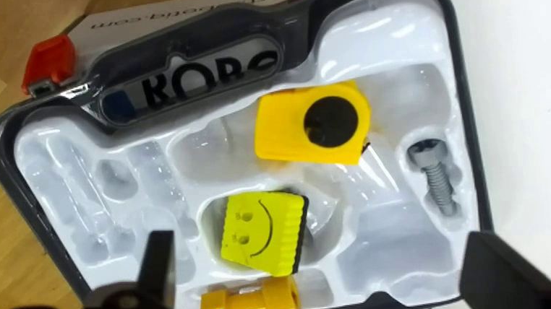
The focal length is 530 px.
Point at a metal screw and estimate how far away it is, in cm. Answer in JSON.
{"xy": [429, 149], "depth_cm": 29.5}
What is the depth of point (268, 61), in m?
0.287
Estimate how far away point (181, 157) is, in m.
0.313
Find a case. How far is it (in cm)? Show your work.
Pixel: (121, 153)
Edge pixels: (34, 232), (473, 124)
Size in the image = √((473 - 34)² + (232 - 124)²) = 452 px
Actual size ≈ 28.4 cm
Depth = focal length · actual size / size in the image = 530 · 28.4 / 452 = 33.3 cm
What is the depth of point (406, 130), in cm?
29.6
